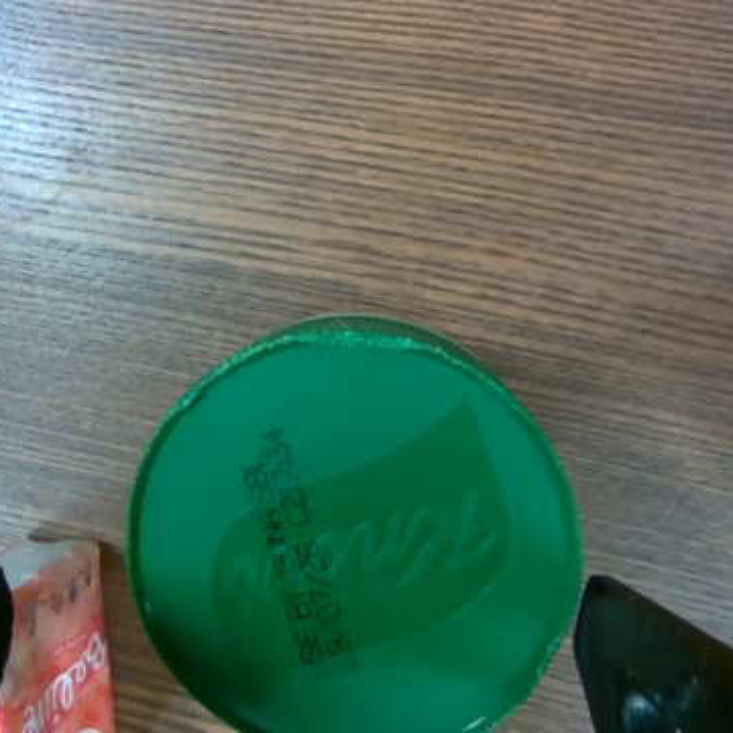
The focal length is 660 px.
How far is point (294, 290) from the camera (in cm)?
17.5
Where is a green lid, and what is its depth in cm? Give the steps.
Position in the image: (355, 560)
Edge pixels: (131, 525), (577, 525)
Size in the image = 577 - 131 = 446 px
Actual size ~ 6.0 cm
Depth = focal length * actual size / size in the image = 660 * 6.0 / 446 = 8.9 cm
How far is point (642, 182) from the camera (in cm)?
16.1
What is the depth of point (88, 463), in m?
0.19
